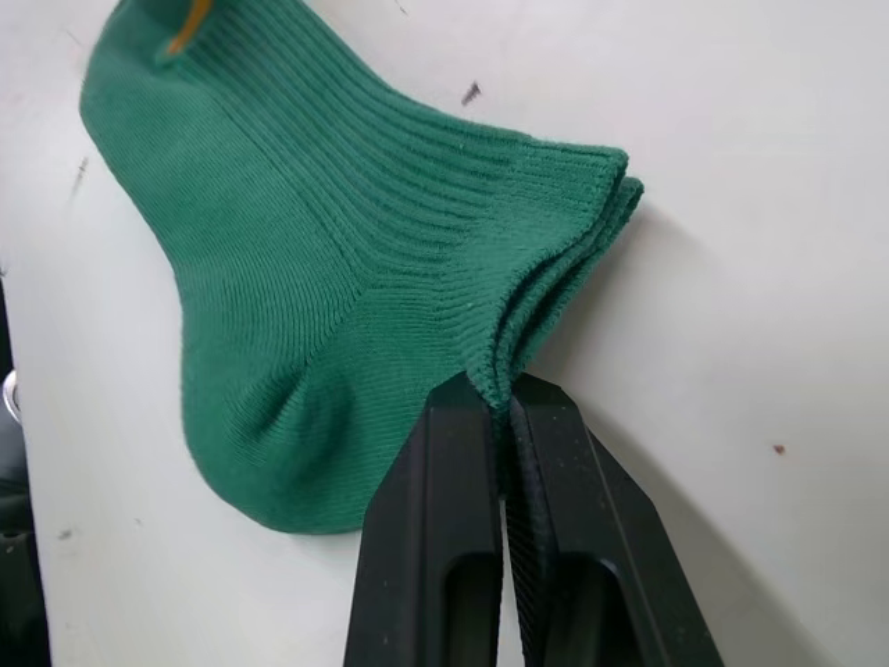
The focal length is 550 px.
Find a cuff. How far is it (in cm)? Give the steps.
Pixel: (556, 210)
Endpoints: (460, 356), (596, 149)
Span in pixels = sqrt((596 - 460)^2 + (356 - 149)^2) = 248 px
True span: about 4.2 cm
Distance from the camera = focal length * true span / span in pixels = 550 * 4.2 / 248 = 9.3 cm
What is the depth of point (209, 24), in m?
0.16
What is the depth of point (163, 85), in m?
0.17
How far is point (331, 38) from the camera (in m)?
0.14
